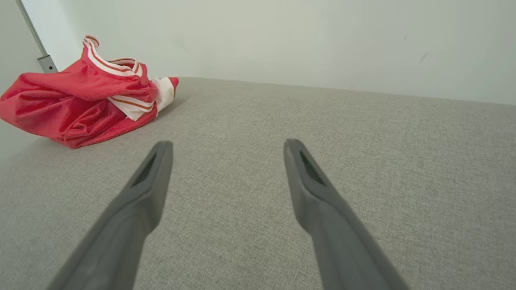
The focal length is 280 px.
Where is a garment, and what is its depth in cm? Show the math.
Location: (84, 102)
Edges: (64, 145), (106, 60)
Size in pixels = √((106 - 64)² + (145 - 60)²) = 95 px
True size ≈ 13.5 cm
Distance = focal length · true size / size in pixels = 280 · 13.5 / 95 = 39.8 cm
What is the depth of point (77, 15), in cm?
100.5
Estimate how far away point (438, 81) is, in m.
0.498
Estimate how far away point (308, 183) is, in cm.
8.8
